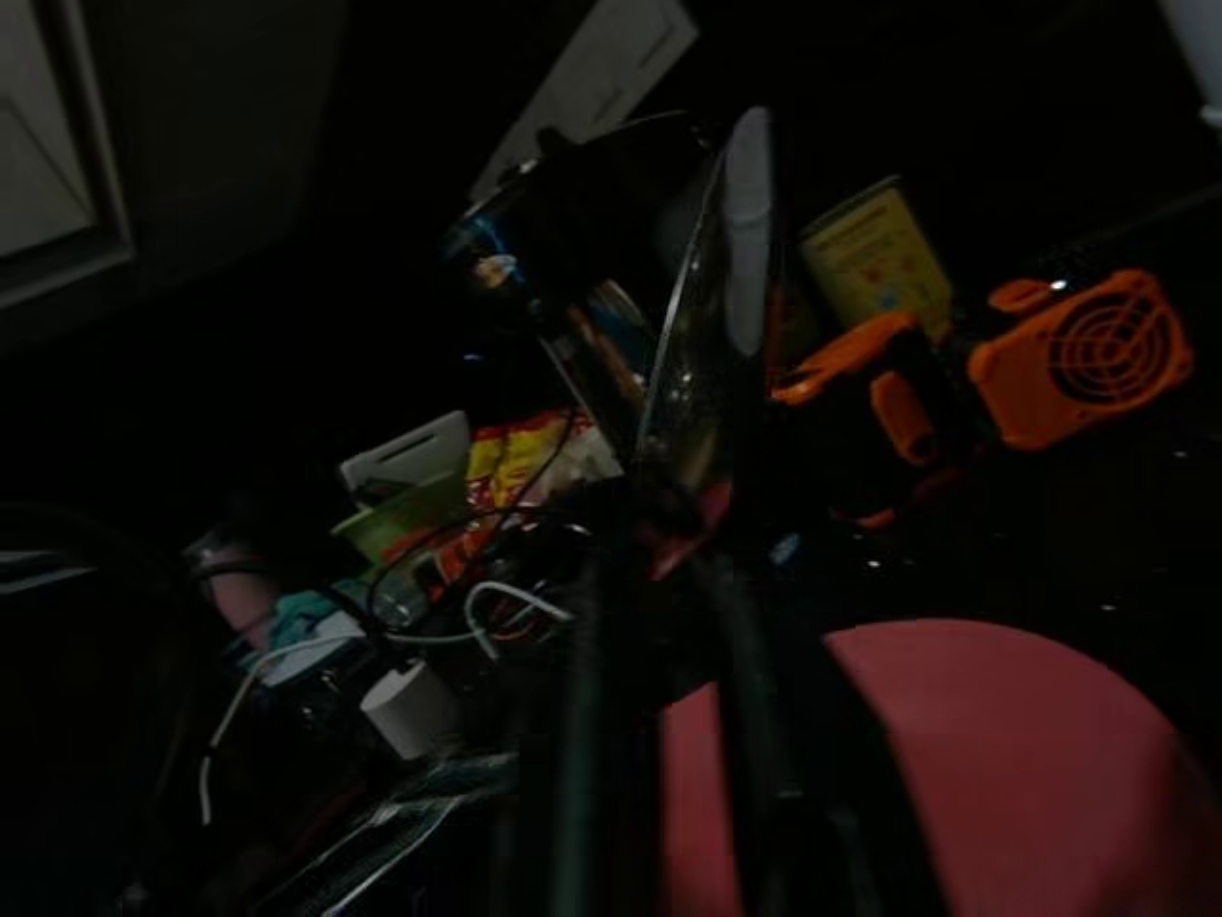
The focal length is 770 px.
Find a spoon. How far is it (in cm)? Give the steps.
Pixel: (736, 249)
Opposite edges: (662, 332), (763, 356)
Apparent span = sqrt((763 - 662)**2 + (356 - 332)**2) = 104 px
Real span ~ 1.6 cm
Distance = focal length * real span / apparent span = 770 * 1.6 / 104 = 11.8 cm
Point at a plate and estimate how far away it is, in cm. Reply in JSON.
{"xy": [991, 765], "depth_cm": 19.6}
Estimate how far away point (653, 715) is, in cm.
7.8
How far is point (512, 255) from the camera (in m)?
0.41
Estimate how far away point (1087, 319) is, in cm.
32.5
